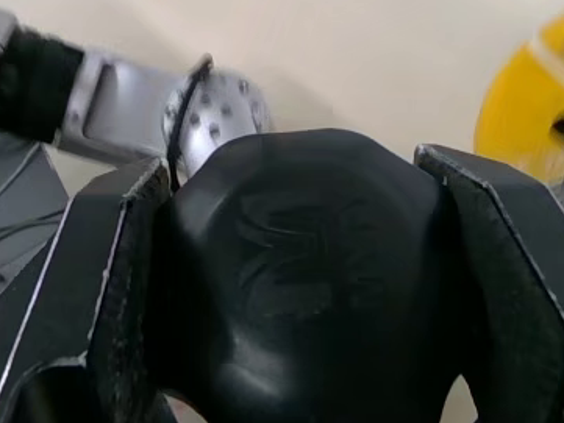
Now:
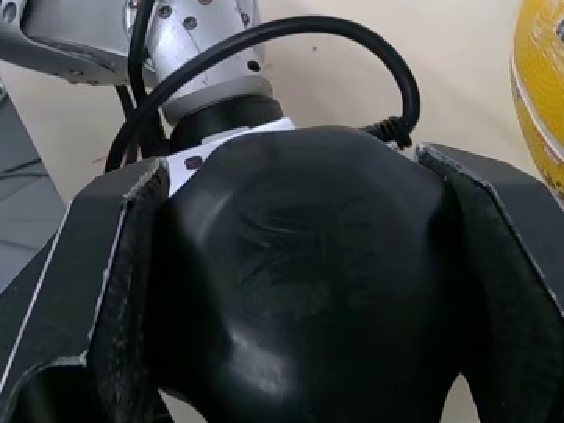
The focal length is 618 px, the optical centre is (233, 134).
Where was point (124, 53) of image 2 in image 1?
[162, 151]
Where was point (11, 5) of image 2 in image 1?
[75, 114]
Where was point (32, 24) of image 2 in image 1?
[90, 128]
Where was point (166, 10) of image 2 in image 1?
[195, 119]
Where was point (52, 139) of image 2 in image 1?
hidden
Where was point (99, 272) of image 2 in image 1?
on the gripper
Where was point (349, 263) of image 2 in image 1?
on the gripper
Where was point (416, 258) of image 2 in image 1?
on the gripper
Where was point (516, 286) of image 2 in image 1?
on the gripper
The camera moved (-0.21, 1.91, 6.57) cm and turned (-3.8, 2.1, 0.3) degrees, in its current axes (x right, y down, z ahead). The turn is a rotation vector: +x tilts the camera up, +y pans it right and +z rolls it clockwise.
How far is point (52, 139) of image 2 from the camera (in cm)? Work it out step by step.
Match in image 1: hidden, so can't triangulate
Depth ≈ 35.1 cm
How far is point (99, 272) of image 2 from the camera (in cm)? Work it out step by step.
Match in image 1: it moves with the camera, so can't triangulate
Depth ≈ 6.6 cm
